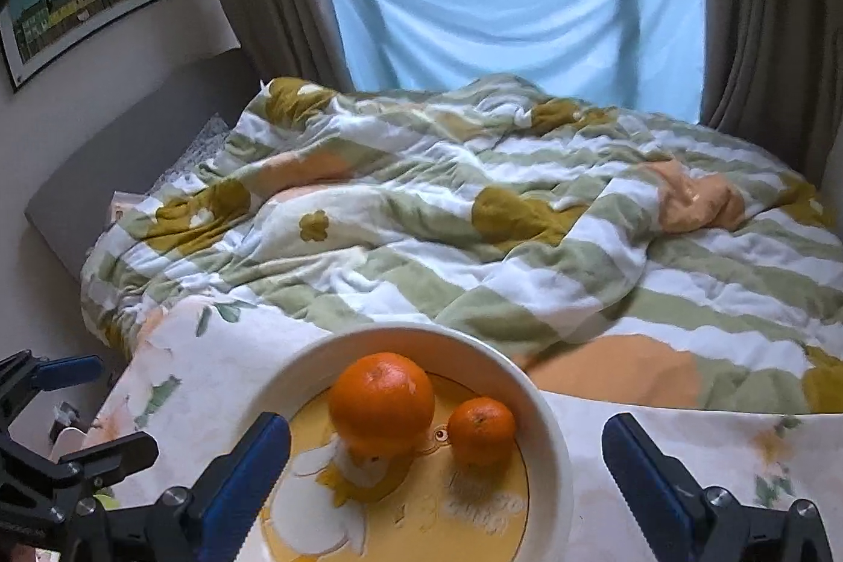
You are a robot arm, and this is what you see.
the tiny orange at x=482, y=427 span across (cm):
3
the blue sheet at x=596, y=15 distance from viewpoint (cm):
83
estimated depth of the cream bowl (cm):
22
